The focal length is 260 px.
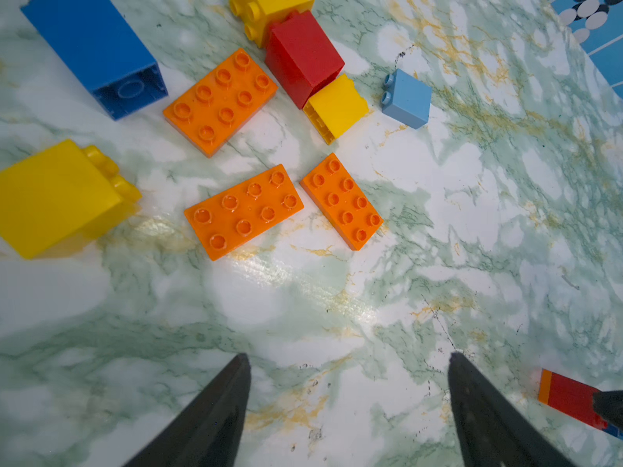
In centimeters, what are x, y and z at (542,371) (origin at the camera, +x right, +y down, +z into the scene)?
(25.7, 14.5, 26.8)

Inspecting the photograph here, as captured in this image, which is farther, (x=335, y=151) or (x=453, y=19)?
(x=453, y=19)

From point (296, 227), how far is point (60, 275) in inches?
4.87

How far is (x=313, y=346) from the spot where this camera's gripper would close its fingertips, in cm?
9.6

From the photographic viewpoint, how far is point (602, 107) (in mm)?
361

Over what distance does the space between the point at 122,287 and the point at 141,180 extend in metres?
0.06

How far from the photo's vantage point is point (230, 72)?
0.541 ft

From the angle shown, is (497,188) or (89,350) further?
(497,188)

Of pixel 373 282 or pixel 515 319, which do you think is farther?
pixel 515 319

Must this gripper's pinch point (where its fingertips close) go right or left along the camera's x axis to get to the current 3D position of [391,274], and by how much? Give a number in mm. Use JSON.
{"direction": "right", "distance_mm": 55}

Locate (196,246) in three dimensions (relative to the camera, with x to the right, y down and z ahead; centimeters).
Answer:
(-6.8, 0.7, 16.9)

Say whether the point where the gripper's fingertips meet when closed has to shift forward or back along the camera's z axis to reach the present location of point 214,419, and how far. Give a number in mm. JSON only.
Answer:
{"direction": "back", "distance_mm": 18}

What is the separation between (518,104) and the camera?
283 mm

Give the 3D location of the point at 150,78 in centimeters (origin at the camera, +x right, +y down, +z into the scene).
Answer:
(-8.9, -8.1, 15.4)

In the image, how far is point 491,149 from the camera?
0.26m

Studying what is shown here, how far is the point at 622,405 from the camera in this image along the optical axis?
0.19 m

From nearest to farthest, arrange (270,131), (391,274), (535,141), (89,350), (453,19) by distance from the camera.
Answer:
(89,350)
(270,131)
(391,274)
(453,19)
(535,141)

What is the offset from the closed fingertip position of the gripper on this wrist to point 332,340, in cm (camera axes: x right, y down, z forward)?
(0.4, 2.7, 9.6)

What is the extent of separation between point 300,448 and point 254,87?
225mm

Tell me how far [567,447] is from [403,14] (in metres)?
0.48

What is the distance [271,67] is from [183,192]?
0.10 metres

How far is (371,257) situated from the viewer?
0.21m

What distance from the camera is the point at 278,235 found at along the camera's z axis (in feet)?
0.61

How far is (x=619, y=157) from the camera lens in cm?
37.2

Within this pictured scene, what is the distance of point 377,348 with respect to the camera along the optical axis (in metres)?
0.20

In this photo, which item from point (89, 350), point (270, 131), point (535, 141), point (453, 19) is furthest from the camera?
point (535, 141)

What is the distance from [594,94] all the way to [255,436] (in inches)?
24.23
